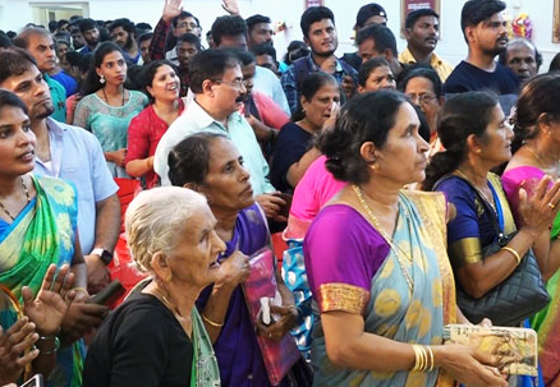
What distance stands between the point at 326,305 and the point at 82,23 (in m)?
7.13

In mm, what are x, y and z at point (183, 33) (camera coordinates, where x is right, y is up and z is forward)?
(-704, 1164, 5310)

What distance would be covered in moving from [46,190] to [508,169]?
4.67 ft

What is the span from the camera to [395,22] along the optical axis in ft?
34.8

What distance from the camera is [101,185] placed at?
2.54m

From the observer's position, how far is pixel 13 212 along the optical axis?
1.97 meters

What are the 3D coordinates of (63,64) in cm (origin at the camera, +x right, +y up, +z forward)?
(-211, 126, 701)

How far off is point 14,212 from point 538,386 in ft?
5.25

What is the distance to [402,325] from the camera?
5.89 ft

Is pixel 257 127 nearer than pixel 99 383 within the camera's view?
No

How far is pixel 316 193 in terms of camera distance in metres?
2.46

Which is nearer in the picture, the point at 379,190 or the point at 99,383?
the point at 99,383

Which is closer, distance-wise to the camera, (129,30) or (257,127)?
(257,127)

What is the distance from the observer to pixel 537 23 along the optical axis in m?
8.04

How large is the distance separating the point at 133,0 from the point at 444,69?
10413 mm

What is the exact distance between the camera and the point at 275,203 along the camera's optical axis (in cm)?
270

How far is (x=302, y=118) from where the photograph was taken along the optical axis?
3.52 m

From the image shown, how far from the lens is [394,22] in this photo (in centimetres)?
1063

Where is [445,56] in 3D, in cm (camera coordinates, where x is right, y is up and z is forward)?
(210, 174, 952)

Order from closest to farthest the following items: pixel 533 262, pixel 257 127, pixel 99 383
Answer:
pixel 99 383 < pixel 533 262 < pixel 257 127

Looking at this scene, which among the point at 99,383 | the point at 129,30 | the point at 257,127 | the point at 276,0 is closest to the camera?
the point at 99,383

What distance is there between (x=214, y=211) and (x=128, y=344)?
2.12 ft

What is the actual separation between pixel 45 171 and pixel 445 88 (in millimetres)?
2116
